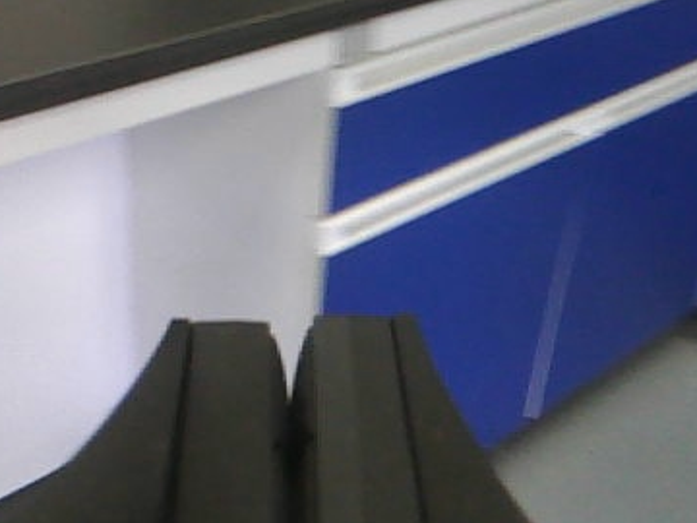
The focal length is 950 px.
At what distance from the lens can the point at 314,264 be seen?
849mm

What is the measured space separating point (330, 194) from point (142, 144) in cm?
30.0

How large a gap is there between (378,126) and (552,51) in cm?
22.7

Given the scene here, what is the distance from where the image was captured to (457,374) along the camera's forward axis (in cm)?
112.5

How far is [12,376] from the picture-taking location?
3.649ft

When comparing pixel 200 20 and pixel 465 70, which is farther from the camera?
pixel 465 70

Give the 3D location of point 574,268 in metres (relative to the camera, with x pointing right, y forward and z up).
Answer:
(0.274, 1.196, -0.006)

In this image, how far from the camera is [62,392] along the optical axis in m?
1.181

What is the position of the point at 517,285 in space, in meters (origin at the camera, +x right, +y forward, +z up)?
(0.192, 1.116, -0.026)

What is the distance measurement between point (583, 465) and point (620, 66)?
592mm

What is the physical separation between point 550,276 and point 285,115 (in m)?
0.483

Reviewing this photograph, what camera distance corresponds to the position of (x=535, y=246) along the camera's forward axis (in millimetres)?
1100

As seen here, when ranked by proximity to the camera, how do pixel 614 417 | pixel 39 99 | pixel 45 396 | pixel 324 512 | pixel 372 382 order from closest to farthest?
pixel 324 512, pixel 372 382, pixel 39 99, pixel 45 396, pixel 614 417

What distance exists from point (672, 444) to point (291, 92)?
2.934 ft

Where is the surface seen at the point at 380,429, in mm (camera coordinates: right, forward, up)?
(3, 98, -16)

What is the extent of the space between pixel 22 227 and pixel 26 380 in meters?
0.213

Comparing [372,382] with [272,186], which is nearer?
[372,382]

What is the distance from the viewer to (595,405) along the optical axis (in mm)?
1467

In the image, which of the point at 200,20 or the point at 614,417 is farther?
the point at 614,417

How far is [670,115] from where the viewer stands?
1171 millimetres

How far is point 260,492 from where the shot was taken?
9.0 cm

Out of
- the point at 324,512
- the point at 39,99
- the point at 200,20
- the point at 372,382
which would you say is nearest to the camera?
the point at 324,512

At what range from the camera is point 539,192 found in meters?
1.045
